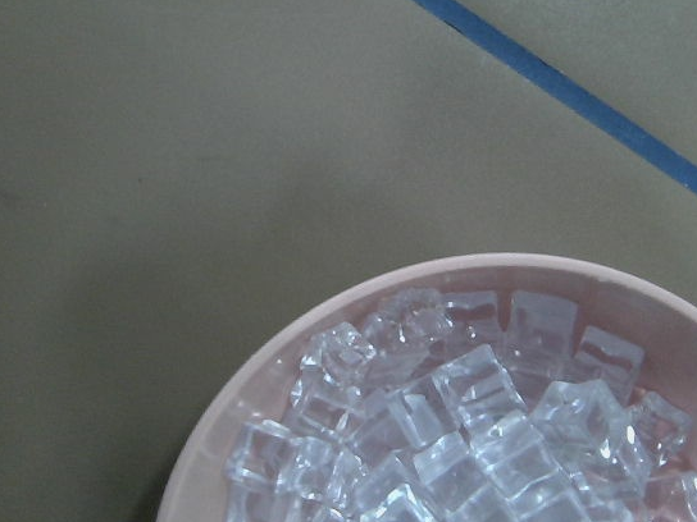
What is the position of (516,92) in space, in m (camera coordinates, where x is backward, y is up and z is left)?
(-0.252, 0.072, -0.072)

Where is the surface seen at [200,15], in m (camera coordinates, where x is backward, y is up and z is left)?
(-0.251, 0.104, 0.062)

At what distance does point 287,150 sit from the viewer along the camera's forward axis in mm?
255

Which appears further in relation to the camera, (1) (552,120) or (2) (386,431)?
(1) (552,120)

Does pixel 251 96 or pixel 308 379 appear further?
pixel 251 96

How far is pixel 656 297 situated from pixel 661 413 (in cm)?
7.5

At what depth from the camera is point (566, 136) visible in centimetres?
25.3

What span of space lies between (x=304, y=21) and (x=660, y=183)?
16.9 cm

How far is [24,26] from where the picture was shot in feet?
0.83

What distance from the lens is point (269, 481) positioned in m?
0.21

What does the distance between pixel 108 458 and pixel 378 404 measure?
13.1 centimetres

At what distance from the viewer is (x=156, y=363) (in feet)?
0.86

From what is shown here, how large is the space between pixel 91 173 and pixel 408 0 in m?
0.15

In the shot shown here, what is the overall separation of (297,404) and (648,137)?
0.19m

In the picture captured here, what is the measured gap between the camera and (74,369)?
0.861 ft

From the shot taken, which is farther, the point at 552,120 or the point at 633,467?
the point at 552,120

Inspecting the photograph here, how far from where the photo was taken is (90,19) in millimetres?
253

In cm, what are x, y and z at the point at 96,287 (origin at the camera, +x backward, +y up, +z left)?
(-26.0, -1.1, 10.9)

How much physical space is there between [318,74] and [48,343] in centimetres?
16.6

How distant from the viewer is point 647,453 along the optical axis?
21.3 centimetres

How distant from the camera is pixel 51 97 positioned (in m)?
0.26
